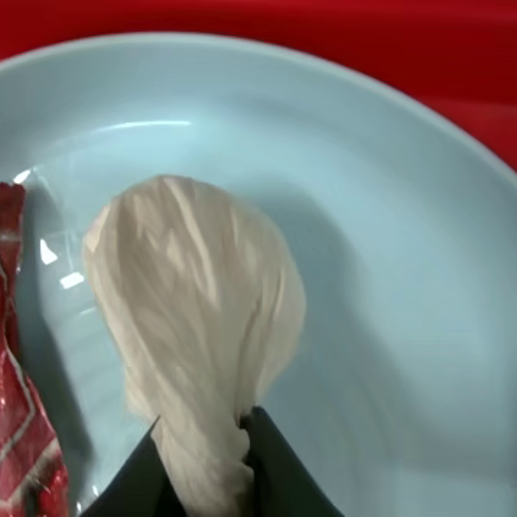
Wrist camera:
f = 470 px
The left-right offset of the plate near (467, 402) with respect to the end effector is 50 mm right.
